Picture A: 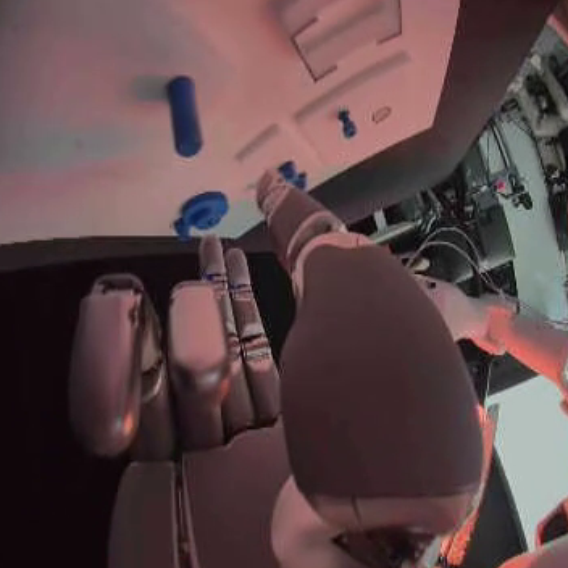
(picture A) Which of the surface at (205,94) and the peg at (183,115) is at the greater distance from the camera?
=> the surface at (205,94)
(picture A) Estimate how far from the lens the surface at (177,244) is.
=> 37.1 centimetres
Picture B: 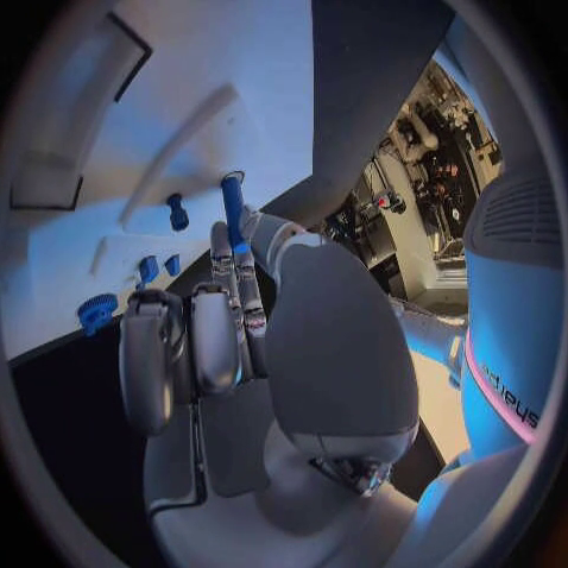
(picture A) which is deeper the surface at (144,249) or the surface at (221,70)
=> the surface at (144,249)
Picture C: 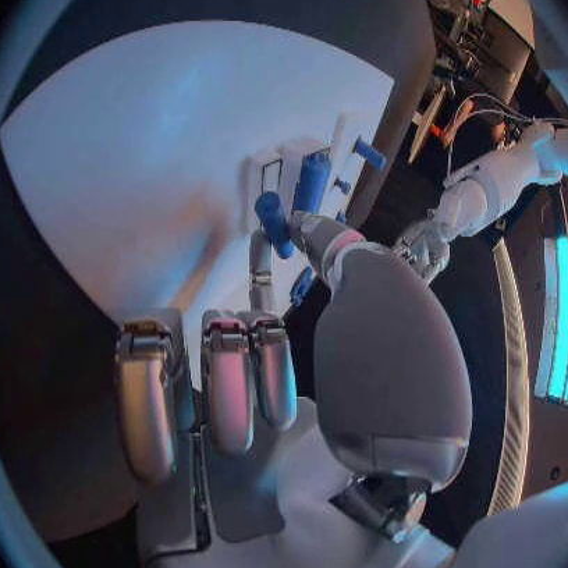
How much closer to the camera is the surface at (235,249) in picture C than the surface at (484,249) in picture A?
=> 89.0 centimetres
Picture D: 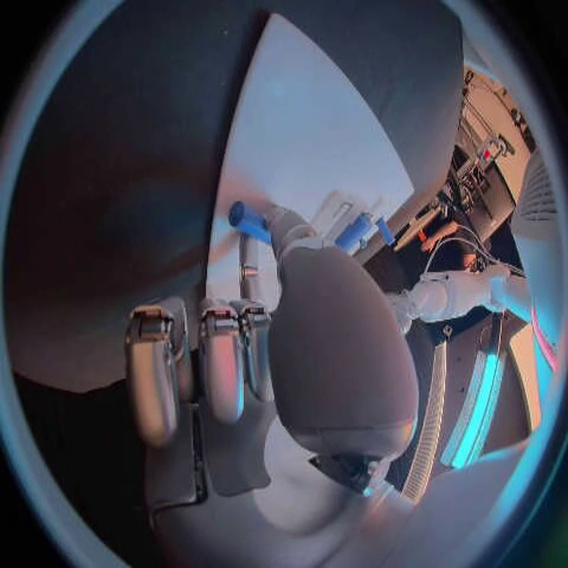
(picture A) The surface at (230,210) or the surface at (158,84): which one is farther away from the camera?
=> the surface at (230,210)
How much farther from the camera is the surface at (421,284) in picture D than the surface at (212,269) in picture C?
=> 19.7 centimetres
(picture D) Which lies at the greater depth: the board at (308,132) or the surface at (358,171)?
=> the surface at (358,171)
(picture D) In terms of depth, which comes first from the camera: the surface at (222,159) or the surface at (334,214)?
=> the surface at (222,159)
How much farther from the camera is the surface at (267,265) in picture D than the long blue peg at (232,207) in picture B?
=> 7.2 centimetres
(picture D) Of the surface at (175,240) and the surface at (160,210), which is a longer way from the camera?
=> the surface at (175,240)
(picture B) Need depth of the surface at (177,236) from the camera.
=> 14.4 centimetres
